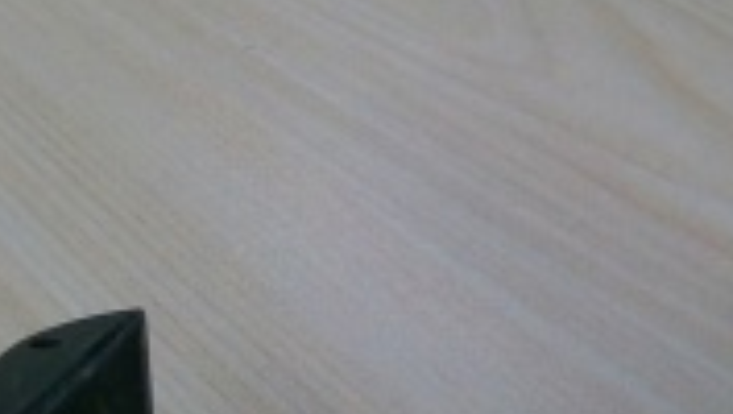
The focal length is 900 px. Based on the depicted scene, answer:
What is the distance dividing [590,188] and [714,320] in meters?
0.033

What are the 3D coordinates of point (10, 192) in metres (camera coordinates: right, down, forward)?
(-0.063, -0.002, 0.169)

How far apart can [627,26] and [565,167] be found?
0.040m

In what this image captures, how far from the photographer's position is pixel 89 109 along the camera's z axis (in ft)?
0.591

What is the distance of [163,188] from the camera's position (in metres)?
0.167

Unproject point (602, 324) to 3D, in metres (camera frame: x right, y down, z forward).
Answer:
(0.038, 0.019, 0.142)

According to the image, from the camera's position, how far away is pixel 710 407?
0.132m

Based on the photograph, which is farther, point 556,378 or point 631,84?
point 631,84

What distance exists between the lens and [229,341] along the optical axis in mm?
147

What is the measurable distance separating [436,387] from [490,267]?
2.4cm

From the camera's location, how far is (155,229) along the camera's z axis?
0.530 ft

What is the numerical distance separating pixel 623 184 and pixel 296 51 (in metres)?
0.070

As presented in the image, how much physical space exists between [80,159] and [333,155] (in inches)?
1.83

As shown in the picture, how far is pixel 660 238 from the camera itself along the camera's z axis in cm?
15.1

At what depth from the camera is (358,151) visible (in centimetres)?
16.8

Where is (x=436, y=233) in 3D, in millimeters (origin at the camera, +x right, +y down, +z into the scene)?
(13, 5, 155)

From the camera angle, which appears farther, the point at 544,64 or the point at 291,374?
the point at 544,64

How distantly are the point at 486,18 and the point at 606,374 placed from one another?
83 mm

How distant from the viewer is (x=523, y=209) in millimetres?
157

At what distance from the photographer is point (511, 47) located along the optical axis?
181 millimetres
